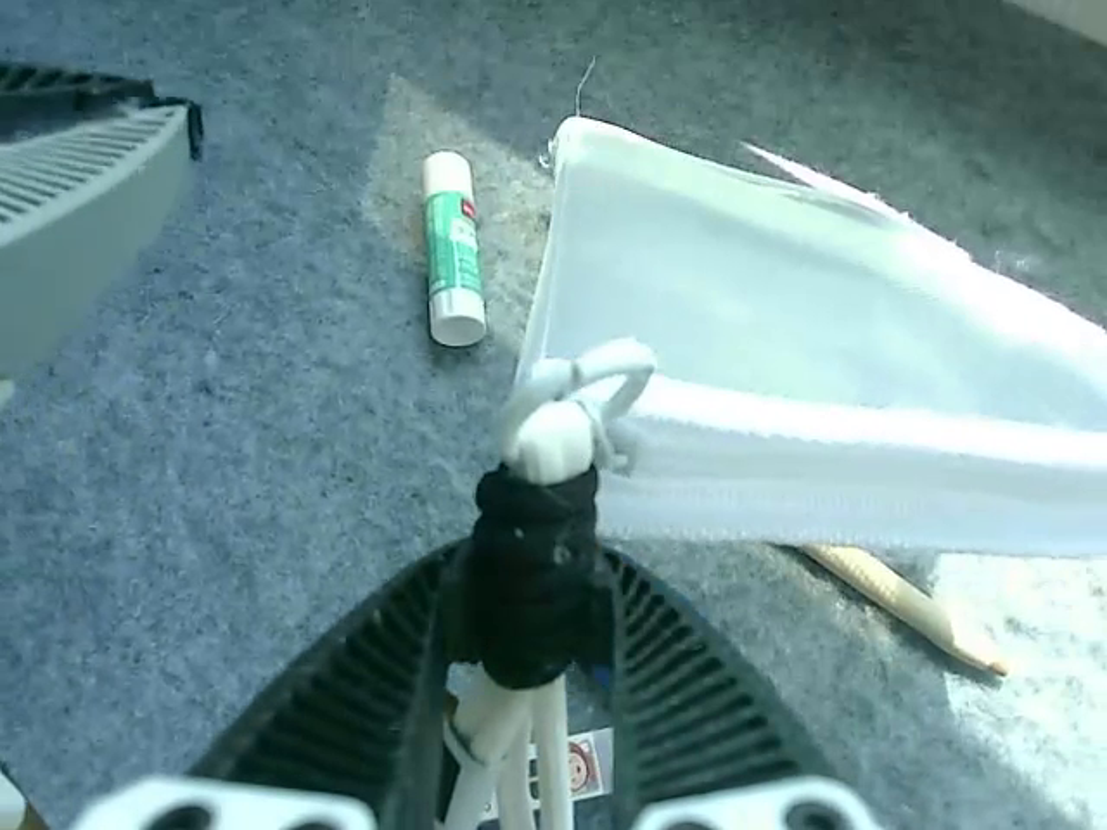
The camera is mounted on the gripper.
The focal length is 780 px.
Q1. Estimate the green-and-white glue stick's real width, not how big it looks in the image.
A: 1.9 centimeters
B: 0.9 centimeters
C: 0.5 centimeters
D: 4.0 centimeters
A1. A: 1.9 centimeters

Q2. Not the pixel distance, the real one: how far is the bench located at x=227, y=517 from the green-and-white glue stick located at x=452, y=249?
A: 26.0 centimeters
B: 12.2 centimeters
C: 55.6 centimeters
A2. B: 12.2 centimeters

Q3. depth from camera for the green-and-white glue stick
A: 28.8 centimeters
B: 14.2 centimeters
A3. A: 28.8 centimeters

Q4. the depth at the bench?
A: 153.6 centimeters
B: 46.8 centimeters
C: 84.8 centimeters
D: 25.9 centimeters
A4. D: 25.9 centimeters

